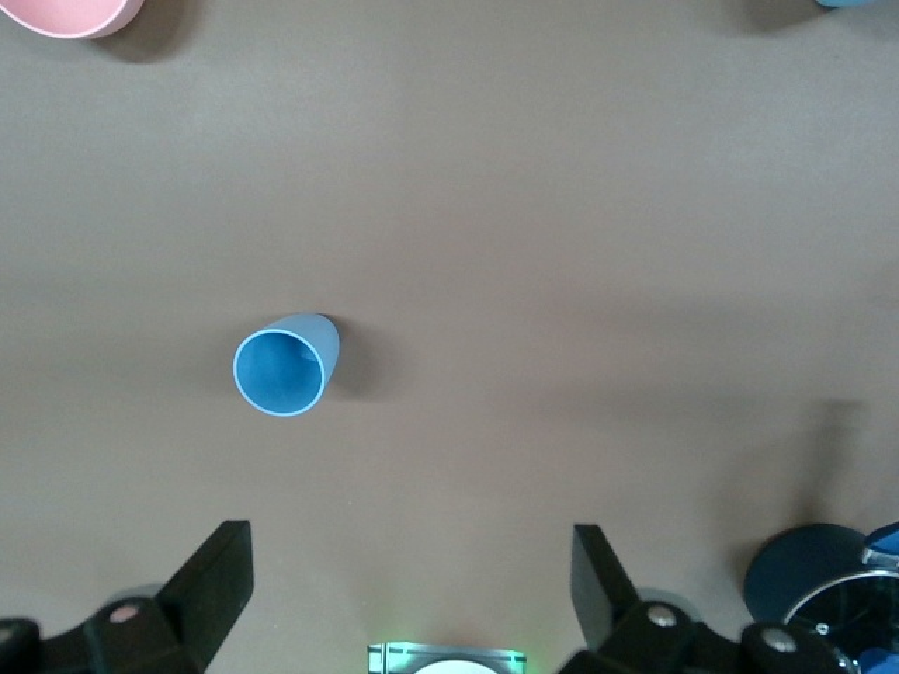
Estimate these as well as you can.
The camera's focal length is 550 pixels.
1. How far does the TCP still need to travel forward to reach the level of the sky blue cup at (285, 361)?
36.8 centimetres.
2. Should the TCP slide left or right to align with the sky blue cup at (285, 361)?
Left.
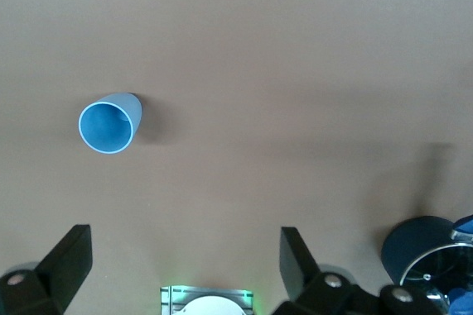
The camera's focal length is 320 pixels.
3. How far does the TCP still need to travel forward to reach the level of the sky blue cup?
36.2 centimetres.
4. Should the TCP slide left or right to align with the sky blue cup?
Left.
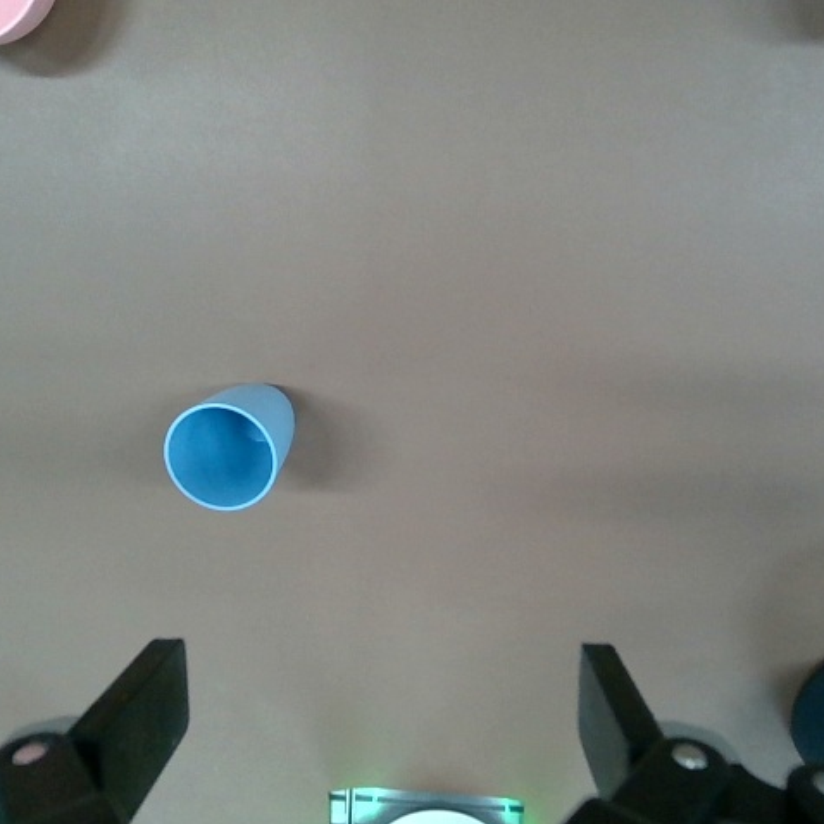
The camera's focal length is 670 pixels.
5. How far does the TCP still need to travel forward to reach the level of the sky blue cup at (228, 443)?
36.8 centimetres.
6. Should the TCP slide left or right to align with the sky blue cup at (228, 443)?
Left.
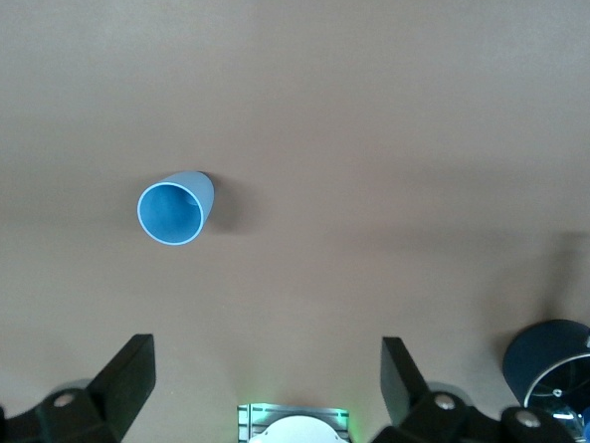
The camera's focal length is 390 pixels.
7. How far does the TCP still need to travel forward to reach the level of the sky blue cup?
35.8 centimetres.
8. Should the TCP slide left or right to align with the sky blue cup?
Left.
